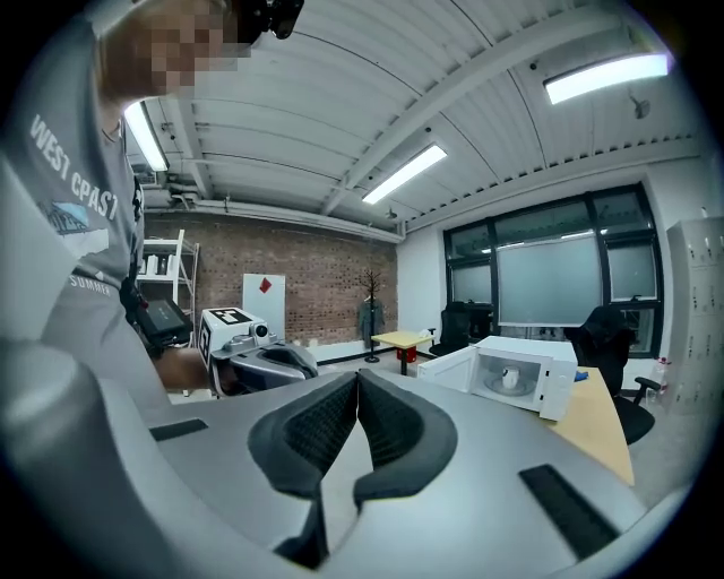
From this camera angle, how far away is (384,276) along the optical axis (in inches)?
153.22

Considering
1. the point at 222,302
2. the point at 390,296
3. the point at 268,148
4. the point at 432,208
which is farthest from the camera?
the point at 390,296

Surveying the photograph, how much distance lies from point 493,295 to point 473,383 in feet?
8.287

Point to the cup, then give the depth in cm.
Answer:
(507, 381), 60.4 cm

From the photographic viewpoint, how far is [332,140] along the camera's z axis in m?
1.534

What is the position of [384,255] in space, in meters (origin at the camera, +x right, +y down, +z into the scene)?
(0.576, -0.756, 3.930)

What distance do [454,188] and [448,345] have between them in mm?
2567

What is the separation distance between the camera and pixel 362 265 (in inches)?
142.07

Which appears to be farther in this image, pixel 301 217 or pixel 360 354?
pixel 360 354

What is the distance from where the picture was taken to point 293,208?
3.034m

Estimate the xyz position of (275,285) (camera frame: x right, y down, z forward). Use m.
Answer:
(-1.104, -0.023, 2.119)

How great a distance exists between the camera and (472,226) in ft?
9.450

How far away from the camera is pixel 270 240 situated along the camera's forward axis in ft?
8.772

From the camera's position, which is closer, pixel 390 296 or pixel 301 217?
pixel 301 217

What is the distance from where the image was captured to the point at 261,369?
15.0cm

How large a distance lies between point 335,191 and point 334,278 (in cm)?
155.8

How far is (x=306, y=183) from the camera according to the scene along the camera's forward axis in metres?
2.325

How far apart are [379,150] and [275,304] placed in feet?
7.206
